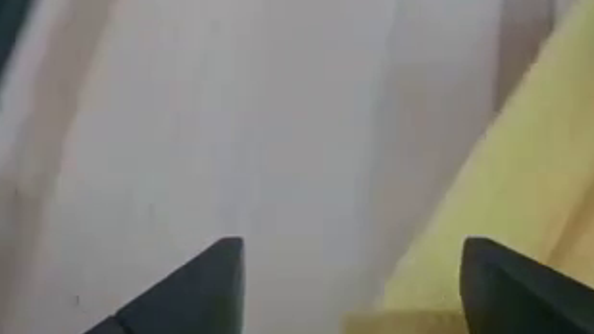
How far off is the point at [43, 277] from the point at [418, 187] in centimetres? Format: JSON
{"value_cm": 9.4}
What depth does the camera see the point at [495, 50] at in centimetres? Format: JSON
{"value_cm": 17.0}
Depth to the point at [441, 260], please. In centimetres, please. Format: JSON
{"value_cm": 14.6}
